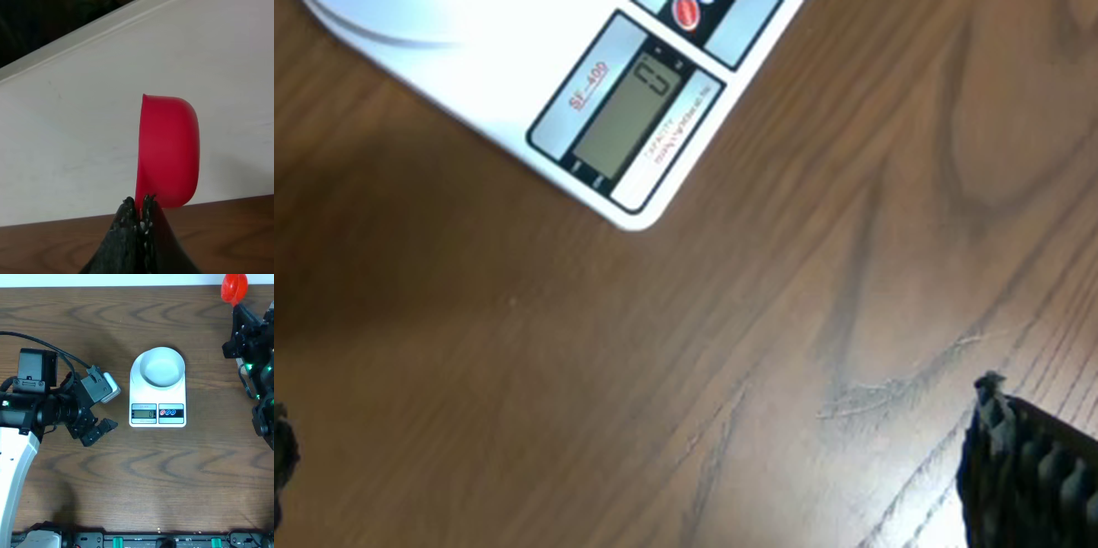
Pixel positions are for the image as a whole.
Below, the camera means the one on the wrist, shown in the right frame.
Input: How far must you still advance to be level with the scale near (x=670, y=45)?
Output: About 22.1cm, forward only.
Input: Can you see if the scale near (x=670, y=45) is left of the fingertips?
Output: no
